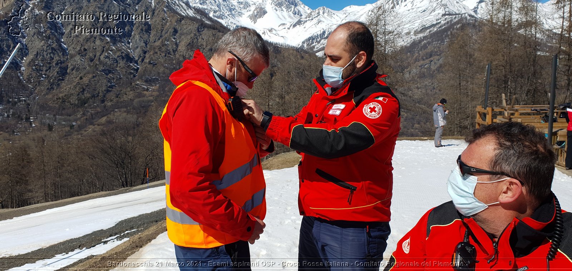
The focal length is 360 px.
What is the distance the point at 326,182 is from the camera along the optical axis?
2.43m

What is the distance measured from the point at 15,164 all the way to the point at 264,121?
6999 centimetres

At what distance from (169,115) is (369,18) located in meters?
28.7

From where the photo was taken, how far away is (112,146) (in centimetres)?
5706

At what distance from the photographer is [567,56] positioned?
25594mm

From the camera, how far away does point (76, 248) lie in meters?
8.55

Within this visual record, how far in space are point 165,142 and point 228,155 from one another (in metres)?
0.45

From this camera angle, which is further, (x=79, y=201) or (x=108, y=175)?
(x=108, y=175)

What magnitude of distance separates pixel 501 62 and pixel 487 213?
33.9 m

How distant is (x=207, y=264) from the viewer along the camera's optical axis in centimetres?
218

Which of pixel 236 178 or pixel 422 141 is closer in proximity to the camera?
pixel 236 178

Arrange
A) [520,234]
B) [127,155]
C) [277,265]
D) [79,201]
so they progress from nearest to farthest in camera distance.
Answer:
[520,234]
[277,265]
[79,201]
[127,155]

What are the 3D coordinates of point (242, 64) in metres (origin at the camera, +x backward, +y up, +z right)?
(-2.39, 0.47, -0.29)

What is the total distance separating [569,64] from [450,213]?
30.7 meters

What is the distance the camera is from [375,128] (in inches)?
87.9

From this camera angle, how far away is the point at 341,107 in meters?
2.46

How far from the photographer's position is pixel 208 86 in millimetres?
2168

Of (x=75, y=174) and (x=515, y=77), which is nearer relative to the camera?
(x=515, y=77)

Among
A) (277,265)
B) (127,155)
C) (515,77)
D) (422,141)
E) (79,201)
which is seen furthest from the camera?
(127,155)

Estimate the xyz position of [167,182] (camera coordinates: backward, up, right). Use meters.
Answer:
(-2.25, -0.29, -0.74)

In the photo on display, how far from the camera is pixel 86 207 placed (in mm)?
19156

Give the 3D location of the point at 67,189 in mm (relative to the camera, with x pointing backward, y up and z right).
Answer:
(-64750, -9804, -39443)

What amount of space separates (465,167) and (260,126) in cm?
125
